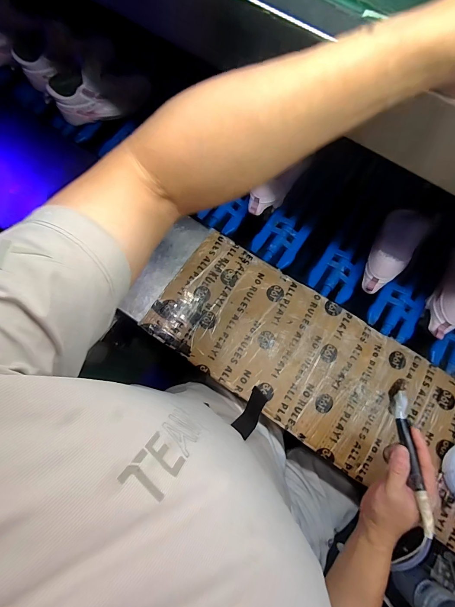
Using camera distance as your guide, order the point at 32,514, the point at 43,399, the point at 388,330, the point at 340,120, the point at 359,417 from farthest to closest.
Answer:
1. the point at 388,330
2. the point at 359,417
3. the point at 340,120
4. the point at 43,399
5. the point at 32,514

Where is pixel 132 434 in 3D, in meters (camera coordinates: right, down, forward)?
(-0.057, 0.078, 0.183)

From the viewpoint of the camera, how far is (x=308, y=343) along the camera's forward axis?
568 mm

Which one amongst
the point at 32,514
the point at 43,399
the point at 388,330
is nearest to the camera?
the point at 32,514

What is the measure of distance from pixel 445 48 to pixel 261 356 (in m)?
0.459

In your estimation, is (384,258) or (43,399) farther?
(384,258)

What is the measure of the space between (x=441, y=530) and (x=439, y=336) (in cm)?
31.8

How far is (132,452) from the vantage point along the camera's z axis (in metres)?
0.175

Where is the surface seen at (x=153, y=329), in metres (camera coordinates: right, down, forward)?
(-0.140, 0.049, 0.579)

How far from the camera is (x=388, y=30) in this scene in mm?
192

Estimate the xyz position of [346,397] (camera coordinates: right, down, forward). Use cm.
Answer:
(21.2, 16.7, 54.8)

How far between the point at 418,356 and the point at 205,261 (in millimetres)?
438

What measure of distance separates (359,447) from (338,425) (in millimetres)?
48

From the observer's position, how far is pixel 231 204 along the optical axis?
2.226 feet

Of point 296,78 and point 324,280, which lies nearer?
point 296,78

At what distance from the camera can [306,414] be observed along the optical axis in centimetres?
54.3

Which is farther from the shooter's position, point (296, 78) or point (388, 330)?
point (388, 330)

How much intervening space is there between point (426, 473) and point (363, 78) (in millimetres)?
438

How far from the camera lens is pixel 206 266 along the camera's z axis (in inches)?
23.92

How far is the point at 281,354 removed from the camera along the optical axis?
565mm

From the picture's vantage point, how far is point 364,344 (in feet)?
1.875

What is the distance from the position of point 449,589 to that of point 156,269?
0.774 meters

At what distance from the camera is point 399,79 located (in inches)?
8.08
